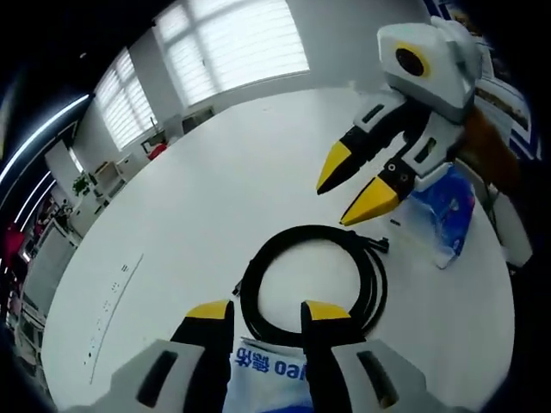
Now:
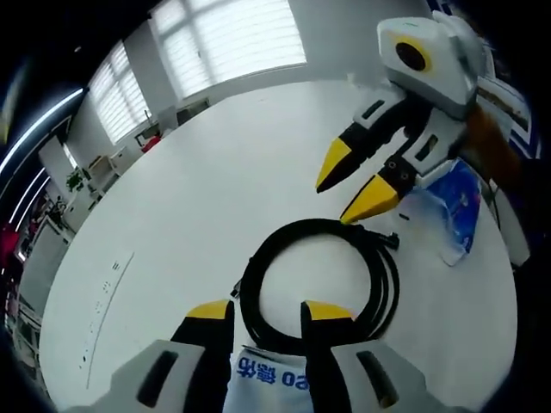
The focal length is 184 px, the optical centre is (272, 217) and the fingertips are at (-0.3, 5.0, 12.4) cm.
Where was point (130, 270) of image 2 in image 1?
[139, 272]
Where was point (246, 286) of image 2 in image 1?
[246, 286]
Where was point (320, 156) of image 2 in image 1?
[321, 159]
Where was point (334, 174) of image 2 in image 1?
[334, 176]
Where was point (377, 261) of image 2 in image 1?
[367, 264]
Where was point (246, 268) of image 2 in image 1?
[246, 269]
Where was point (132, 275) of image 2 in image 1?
[140, 277]
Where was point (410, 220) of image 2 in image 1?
[400, 225]
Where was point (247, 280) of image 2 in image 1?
[247, 281]
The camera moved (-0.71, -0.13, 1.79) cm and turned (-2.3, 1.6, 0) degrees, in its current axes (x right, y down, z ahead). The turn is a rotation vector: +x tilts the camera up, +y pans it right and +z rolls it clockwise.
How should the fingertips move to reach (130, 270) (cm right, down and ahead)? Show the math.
Same point in image 1: (139, 272)
Lens distortion: too large to triangulate
Depth by eye ≈ 21.2 cm
Right of the camera ≈ -22.0 cm
Down from the camera ≈ 8.2 cm
From the fingertips = (right, down, depth) - fingertips = (-22.0, 8.2, 21.2) - (-0.3, 5.0, 12.4) = (-21.7, 3.2, 8.8) cm
Between the fingers? no
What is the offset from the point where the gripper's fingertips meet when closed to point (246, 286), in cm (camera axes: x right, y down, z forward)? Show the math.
Same point in image 1: (246, 286)
Lens distortion: small
Corrected for the turn = (246, 286) rotated by (2.3, -1.6, 0) degrees = (241, 278)
Shift in y = 278 - 286 = -8 px, too small to triangulate
Depth by eye ≈ 15.3 cm
Right of the camera ≈ -2.3 cm
Down from the camera ≈ 6.1 cm
From the fingertips = (right, down, depth) - fingertips = (-2.3, 6.1, 15.3) - (-0.3, 5.0, 12.4) = (-2.0, 1.1, 2.9) cm
Between the fingers? no
